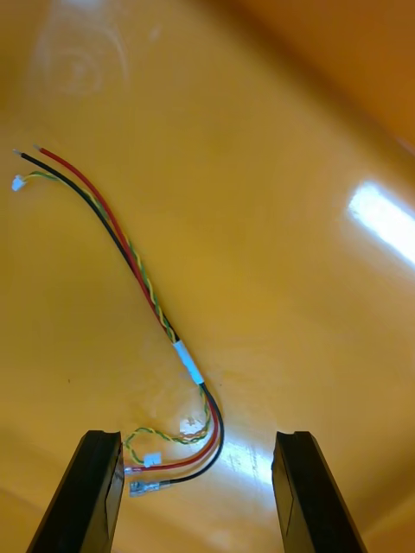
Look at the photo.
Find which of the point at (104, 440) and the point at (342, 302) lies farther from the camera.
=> the point at (342, 302)
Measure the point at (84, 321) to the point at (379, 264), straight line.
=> 5.3 inches
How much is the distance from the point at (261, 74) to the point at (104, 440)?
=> 5.3 inches
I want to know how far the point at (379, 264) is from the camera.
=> 5.8 inches
